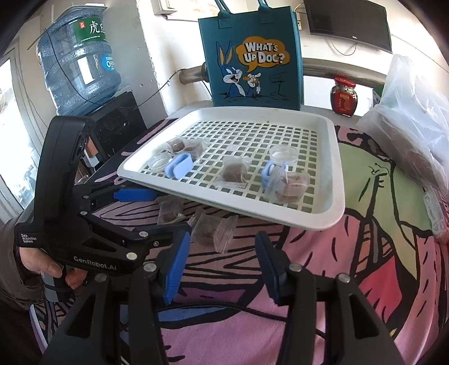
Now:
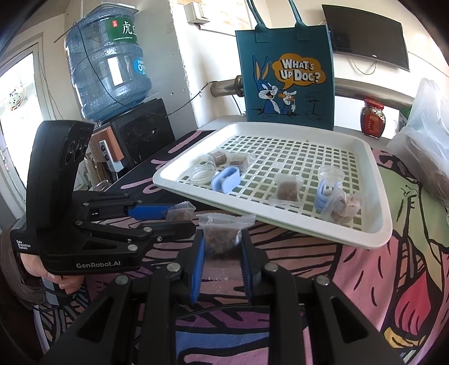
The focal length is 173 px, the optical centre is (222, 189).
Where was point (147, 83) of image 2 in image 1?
[116, 79]
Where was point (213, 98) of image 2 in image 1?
[182, 85]
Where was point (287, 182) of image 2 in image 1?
[233, 164]
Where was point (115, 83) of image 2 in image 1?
[86, 82]
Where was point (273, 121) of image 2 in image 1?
[236, 104]
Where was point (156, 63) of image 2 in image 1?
[125, 57]
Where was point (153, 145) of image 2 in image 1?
[125, 137]
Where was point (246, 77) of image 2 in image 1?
[210, 63]
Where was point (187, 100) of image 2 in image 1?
[155, 90]
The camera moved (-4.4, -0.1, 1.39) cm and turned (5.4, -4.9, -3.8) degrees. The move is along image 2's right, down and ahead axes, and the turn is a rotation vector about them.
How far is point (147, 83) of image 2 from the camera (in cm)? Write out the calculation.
In image 1: (116, 79)
Lens distortion: too large to triangulate
Depth by eye ≈ 43.6 cm
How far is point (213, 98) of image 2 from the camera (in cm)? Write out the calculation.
In image 1: (182, 85)
Lens distortion: too large to triangulate
Depth by eye ≈ 58.5 cm
